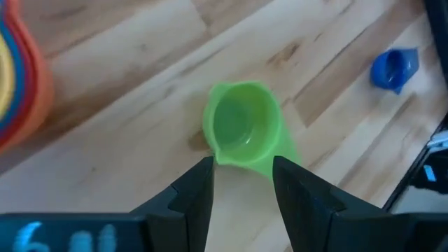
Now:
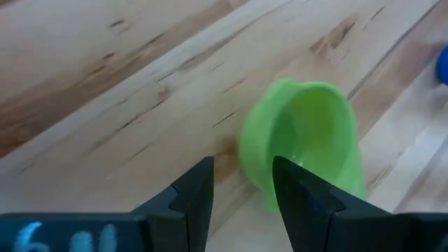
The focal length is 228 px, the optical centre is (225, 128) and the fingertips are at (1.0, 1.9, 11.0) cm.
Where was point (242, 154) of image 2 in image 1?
[205, 134]
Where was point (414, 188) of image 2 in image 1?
[358, 165]
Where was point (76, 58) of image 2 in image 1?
[119, 68]
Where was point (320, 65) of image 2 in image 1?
[276, 72]
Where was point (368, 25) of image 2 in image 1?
[311, 44]
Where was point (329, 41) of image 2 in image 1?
[282, 56]
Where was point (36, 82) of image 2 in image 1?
[99, 82]
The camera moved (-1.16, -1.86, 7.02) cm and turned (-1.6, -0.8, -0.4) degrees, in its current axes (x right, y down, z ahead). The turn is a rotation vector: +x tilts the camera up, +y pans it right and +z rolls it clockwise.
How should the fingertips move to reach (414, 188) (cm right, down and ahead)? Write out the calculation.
In image 1: (358, 165)
Lens distortion: small
With the camera's turn undone = (358, 165) rotated by (1.6, 0.8, 0.4) degrees = (361, 160)
Shift in x = 361 - 414 = -53 px
Pixels from centre = 361 - 225 = 136 px
Depth = (focal length * move right - pixels from centre * move ahead) / shift = (228 * (-1.16) - 136 * 7.02) / (-53) = (-264.48 - 954.72) / (-53) = -1219.2 / (-53) = 23.0 cm
Right of the camera ~ 19.3 cm
Down from the camera ~ 6.2 cm
Offset = (right, down, depth) - fingertips = (19.3, 6.2, 23.0) - (1.0, 1.9, 11.0) = (18.3, 4.3, 12.0) cm
Between the fingers? no
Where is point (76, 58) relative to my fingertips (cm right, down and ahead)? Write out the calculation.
In image 1: (119, 68)
Lens distortion: small
With the camera's turn undone = (119, 68) rotated by (1.6, 0.8, 0.4) degrees = (122, 61)
Shift in x = 122 - 76 = 46 px
Pixels from centre = 122 - 225 = -103 px
Depth = (focal length * move right - pixels from centre * move ahead) / shift = (228 * (-1.16) - (-103) * 7.02) / 46 = (-264.48 - (-723.06)) / 46 = 458.58 / 46 = 10.0 cm
Right of the camera = (x - centre x) * depth / focal length = (76 - 225) * 10.0 / 228 = -6.5 cm
Down from the camera = (y - centre y) * depth / focal length = (58 - 128) * 10.0 / 228 = -3.1 cm
Offset = (right, down, depth) - fingertips = (-6.5, -3.1, 10.0) - (1.0, 1.9, 11.0) = (-7.5, -5.0, -1.0) cm
Between the fingers? no
